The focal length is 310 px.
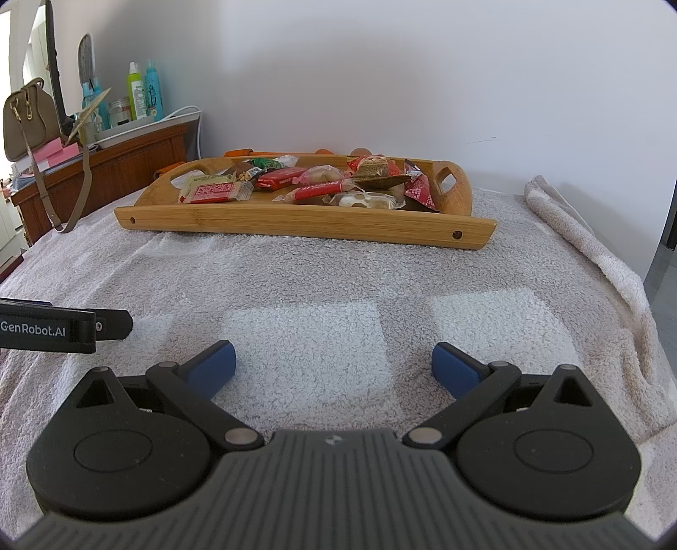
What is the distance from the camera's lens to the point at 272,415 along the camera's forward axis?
0.127 meters

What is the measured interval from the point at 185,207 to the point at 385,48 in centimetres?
42.1

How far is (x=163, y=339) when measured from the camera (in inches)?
6.55

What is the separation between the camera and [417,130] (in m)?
0.483

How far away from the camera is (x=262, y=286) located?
0.681ft

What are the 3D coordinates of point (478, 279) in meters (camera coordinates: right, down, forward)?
(0.102, 0.006, 0.208)

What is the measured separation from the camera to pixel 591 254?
0.724 feet

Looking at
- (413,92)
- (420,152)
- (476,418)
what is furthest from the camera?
(420,152)

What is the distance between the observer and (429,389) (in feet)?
0.445

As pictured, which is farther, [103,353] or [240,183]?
[240,183]

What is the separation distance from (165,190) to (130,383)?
1.071 ft

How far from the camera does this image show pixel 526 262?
0.745 ft

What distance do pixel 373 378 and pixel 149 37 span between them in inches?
45.05

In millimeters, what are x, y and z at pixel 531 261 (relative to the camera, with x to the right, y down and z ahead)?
(164, -8, 229)

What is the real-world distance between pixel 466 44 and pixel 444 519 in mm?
541

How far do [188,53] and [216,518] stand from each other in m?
0.950

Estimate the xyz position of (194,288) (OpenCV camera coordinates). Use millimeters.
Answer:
(-99, 12, 207)

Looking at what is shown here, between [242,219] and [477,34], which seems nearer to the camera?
[242,219]

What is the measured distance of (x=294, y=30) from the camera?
48.8 cm

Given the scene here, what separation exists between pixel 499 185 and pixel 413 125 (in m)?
0.173

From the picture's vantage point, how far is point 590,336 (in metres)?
0.149

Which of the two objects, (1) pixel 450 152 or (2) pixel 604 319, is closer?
(2) pixel 604 319

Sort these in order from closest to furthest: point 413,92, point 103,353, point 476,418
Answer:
point 476,418, point 103,353, point 413,92
